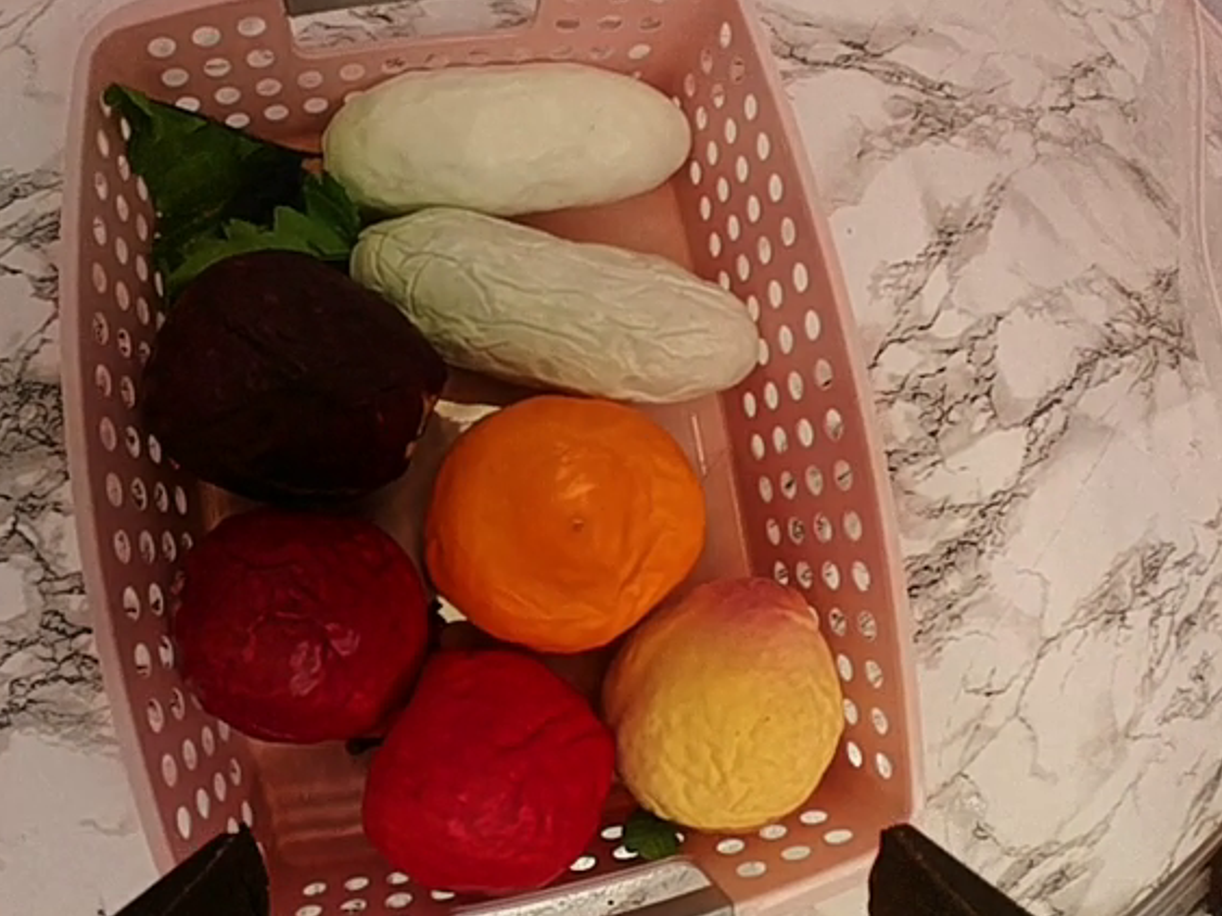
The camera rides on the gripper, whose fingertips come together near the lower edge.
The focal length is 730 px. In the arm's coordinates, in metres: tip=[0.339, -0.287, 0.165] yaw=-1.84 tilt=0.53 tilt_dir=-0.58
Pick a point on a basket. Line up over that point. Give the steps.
Basket: at (784, 448)
Where the gripper would land: (505, 735)
Error right in the picture ≈ 0.096 m
Error up in the picture ≈ 0.078 m
Picture right, in the arm's axes = (cos(yaw), sin(yaw)) = (cos(-1.84), sin(-1.84)) = (-0.266, -0.964)
Picture up, in the arm's axes = (-sin(yaw), cos(yaw)) = (0.964, -0.266)
Move = error right × picture right + error up × picture up = 0.096 × (-0.266, -0.964) + 0.078 × (0.964, -0.266) = (0.050, -0.113) m
Target = tip + move = (0.339, -0.287) + (0.050, -0.113) = (0.389, -0.400) m
Length of the move = √(0.050² + (-0.113)²) = 0.124 m
Lined up before the move (within 0.02 m)? 0.124 ≥ 0.02, so no
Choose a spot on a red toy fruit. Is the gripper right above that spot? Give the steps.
Red toy fruit: at (300, 621)
Where the gripper would land: (505, 735)
Error right in the picture ≈ -0.050 m
Error up in the picture ≈ 0.030 m
Picture right, in the arm's axes = (cos(yaw), sin(yaw)) = (cos(-1.84), sin(-1.84)) = (-0.266, -0.964)
Picture up, in the arm's axes = (-sin(yaw), cos(yaw)) = (0.964, -0.266)
Move = error right × picture right + error up × picture up = -0.050 × (-0.266, -0.964) + 0.030 × (0.964, -0.266) = (0.042, 0.040) m
Target = tip + move = (0.339, -0.287) + (0.042, 0.040) = (0.381, -0.247) m
Length of the move = √(0.042² + 0.040²) = 0.058 m
Lined up (within 0.02 m)? 0.058 ≥ 0.02, so no
